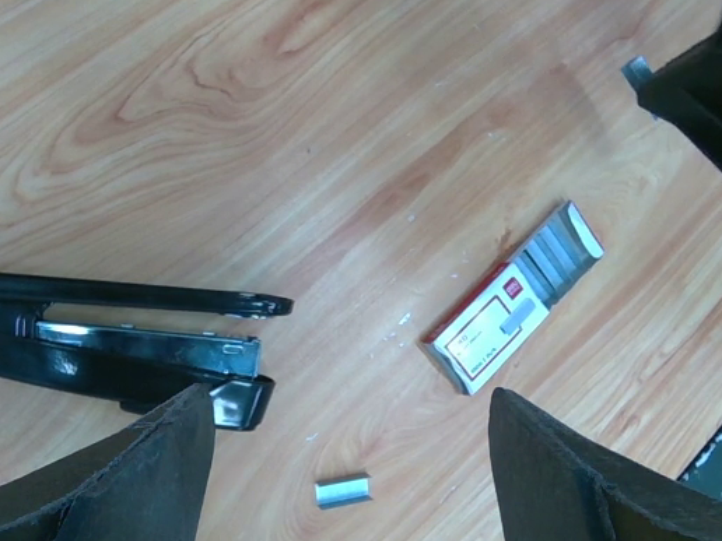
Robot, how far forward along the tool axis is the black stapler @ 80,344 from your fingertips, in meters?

0.072 m.

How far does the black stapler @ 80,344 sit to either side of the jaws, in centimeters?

Left by 11.3 cm.

